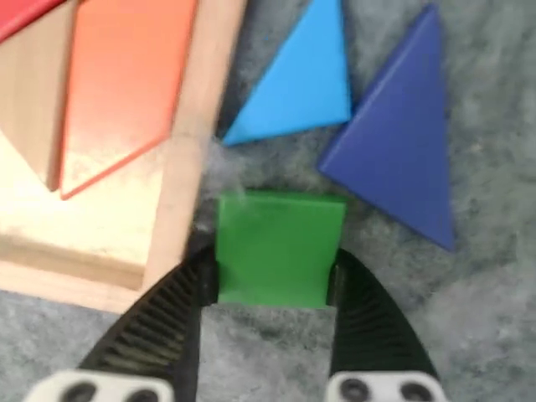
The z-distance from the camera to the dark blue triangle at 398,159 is 10.0 centimeters.
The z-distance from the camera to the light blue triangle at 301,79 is 9.3 centimeters.
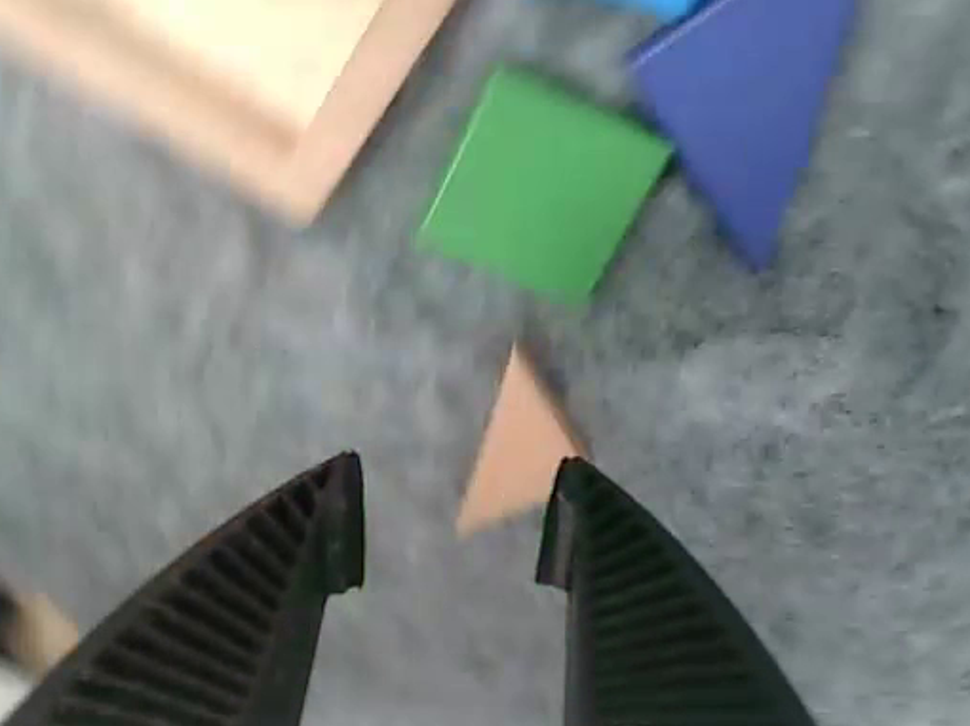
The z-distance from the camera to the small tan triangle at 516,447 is 17.9 centimeters.
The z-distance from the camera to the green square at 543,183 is 15.4 centimeters.
